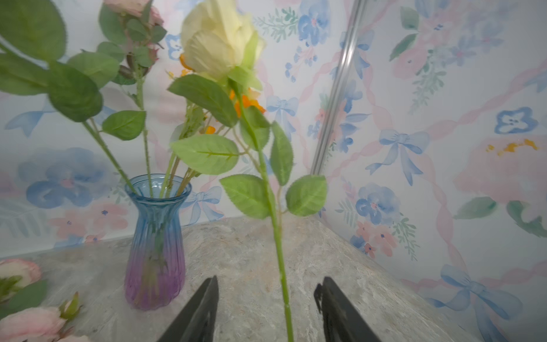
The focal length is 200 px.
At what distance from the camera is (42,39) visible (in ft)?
0.518

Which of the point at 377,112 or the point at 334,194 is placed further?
the point at 334,194

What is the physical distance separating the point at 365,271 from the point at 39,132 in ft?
2.787

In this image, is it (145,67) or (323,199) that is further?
(145,67)

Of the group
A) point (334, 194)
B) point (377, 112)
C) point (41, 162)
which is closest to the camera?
point (41, 162)

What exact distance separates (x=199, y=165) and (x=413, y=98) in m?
0.706

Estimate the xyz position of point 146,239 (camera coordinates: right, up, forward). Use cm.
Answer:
(-22.0, -11.1, 33.4)

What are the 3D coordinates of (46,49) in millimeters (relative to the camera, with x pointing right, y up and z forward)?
(-190, 95, 161)

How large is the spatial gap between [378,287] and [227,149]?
1.916 feet

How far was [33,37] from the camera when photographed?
0.154 metres

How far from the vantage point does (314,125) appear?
2.750 feet

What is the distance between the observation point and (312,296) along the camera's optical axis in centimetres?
46.8

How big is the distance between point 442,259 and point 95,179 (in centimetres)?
93.9

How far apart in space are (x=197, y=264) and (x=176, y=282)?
0.092 metres

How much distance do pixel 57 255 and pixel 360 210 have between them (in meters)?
0.875

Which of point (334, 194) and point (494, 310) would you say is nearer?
point (494, 310)

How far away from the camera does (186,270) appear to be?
1.492ft

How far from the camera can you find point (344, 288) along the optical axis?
51.5cm

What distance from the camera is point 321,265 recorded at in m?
0.575

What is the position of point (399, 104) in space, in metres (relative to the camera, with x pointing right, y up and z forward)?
(0.408, 0.202, 0.655)

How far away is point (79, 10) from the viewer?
367 mm

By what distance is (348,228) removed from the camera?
31.77 inches

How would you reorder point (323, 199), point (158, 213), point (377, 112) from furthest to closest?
point (377, 112) → point (158, 213) → point (323, 199)
